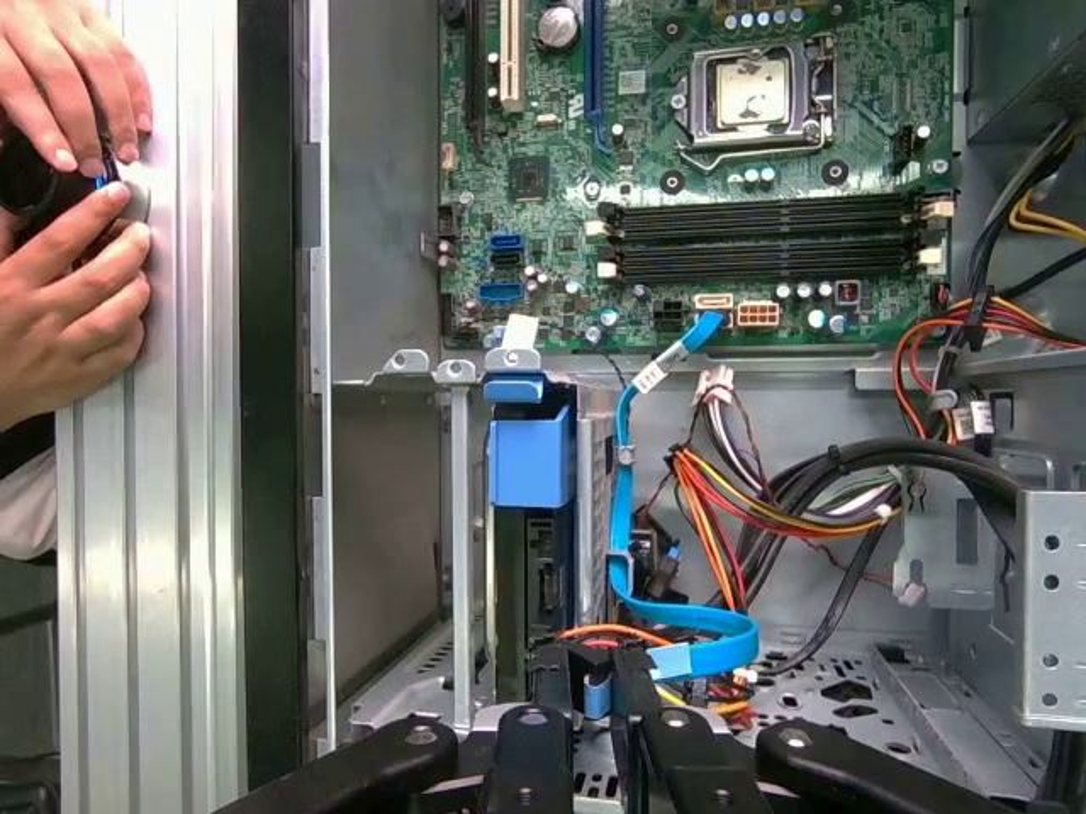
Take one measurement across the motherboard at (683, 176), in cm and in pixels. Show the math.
Actual size ≈ 24.8 cm
Endpoints: (442, 176), (952, 176)
Size in the image = 952 − 442 = 510 px
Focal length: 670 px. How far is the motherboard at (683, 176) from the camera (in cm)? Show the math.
Depth = focal length × actual size / size in the image = 670 × 24.8 / 510 = 32.6 cm
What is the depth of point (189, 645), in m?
0.418
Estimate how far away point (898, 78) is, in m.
0.310
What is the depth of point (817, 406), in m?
0.330
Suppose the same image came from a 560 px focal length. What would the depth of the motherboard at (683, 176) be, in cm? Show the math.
Depth = focal length × actual size / size in the image = 560 × 24.8 / 510 = 27.2 cm
